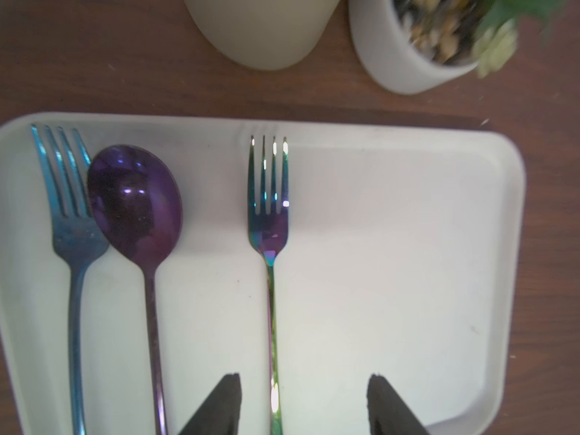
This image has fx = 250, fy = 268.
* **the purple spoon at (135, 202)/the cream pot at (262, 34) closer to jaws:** The purple spoon
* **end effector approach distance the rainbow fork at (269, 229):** 2.9 inches
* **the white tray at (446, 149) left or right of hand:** Right
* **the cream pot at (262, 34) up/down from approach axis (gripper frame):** Up: 4.4 inches
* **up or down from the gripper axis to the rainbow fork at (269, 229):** Up
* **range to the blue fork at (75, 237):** 4.7 inches
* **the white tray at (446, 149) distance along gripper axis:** 4.9 inches
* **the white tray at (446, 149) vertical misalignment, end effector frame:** Up: 2.3 inches
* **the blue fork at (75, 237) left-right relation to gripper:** Left
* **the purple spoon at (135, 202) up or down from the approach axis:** Up
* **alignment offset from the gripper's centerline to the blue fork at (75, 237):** Left: 4.4 inches, then up: 1.3 inches
